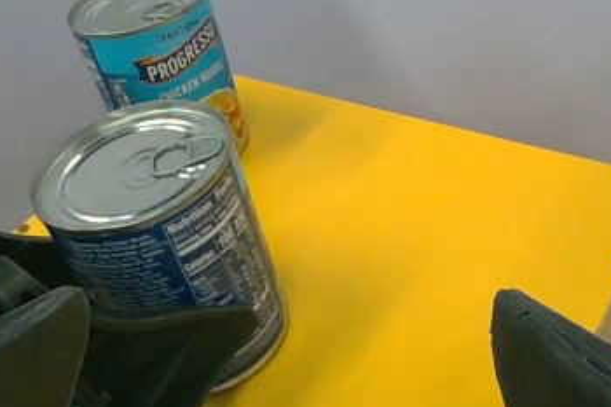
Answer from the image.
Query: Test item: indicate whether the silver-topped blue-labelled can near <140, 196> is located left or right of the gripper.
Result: Left
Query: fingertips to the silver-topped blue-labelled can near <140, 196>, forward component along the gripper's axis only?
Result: 9.3 cm
